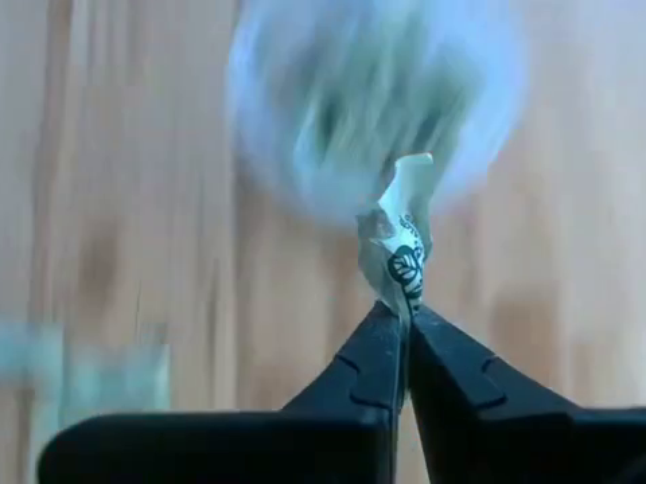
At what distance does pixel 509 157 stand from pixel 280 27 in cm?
14.7

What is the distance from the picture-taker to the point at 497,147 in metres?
0.239

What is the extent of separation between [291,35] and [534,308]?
198 mm

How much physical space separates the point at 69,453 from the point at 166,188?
0.202 m

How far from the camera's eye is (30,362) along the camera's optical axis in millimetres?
207

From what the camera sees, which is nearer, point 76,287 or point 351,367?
point 351,367

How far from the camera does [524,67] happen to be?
251mm

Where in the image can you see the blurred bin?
(372, 108)

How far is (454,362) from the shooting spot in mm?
71

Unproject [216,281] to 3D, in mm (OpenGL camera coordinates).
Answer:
(-51, -19, -218)

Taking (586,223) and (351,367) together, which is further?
(586,223)

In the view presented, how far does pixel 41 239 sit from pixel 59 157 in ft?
0.137

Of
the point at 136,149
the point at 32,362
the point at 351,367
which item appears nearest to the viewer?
the point at 351,367

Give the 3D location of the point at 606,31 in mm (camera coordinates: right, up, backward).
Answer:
(180, 135, -259)

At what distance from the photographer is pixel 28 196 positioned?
0.223 metres

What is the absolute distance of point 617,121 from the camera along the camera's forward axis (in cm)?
24.6

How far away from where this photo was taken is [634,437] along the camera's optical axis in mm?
33

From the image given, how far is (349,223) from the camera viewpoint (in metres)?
0.226
